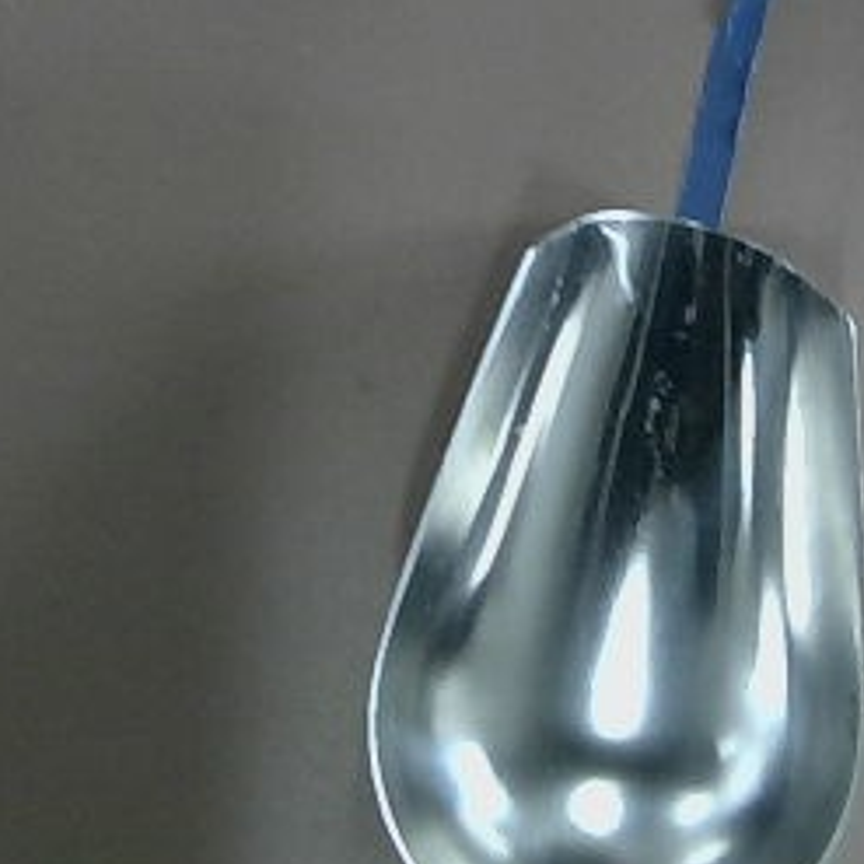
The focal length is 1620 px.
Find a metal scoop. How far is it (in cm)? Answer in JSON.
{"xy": [620, 655], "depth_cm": 32.2}
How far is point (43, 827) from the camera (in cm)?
35.1
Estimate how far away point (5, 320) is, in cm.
34.5
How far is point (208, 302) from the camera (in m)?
0.346
